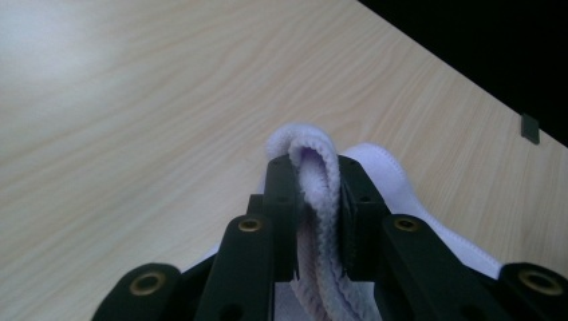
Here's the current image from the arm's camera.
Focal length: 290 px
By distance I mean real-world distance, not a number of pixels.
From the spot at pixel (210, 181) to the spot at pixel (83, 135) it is 85 mm.
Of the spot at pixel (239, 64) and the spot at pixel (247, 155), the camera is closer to the spot at pixel (247, 155).
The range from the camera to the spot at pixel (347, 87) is 283 mm.
